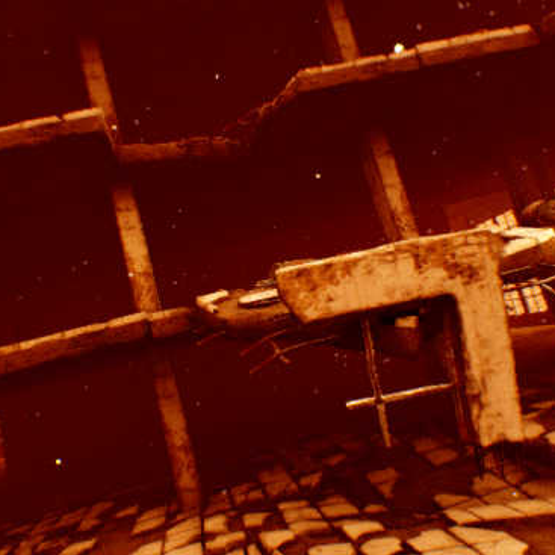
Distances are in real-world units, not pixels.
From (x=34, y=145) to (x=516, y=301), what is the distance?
5306 cm

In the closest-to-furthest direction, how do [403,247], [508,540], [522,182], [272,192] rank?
[403,247], [508,540], [272,192], [522,182]

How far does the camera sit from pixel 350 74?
7.46m

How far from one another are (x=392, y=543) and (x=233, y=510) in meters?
2.62

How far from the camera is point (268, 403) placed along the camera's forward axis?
16.0m

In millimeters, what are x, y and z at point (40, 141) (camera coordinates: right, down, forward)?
(-3358, -1923, 6504)

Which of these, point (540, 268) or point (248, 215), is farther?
point (248, 215)

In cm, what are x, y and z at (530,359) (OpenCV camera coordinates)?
(672, 217, 1372)

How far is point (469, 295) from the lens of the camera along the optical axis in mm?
3846

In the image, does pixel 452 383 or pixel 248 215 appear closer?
pixel 452 383

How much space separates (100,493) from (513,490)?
7978mm

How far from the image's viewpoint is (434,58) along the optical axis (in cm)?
767

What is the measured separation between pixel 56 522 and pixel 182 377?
22.4 ft

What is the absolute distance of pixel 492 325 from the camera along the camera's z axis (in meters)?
3.90

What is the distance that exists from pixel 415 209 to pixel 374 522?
13516mm

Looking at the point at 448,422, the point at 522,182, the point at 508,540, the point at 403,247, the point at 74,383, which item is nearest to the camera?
the point at 403,247

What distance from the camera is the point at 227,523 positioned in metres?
6.83

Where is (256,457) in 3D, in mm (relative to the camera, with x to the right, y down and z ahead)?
(-492, 3805, 10380)

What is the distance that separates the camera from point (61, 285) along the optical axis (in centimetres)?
1528

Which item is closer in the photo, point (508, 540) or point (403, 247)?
point (403, 247)

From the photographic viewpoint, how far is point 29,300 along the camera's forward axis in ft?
49.7

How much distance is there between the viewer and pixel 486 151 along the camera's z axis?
13.6 m

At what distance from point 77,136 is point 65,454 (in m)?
11.6
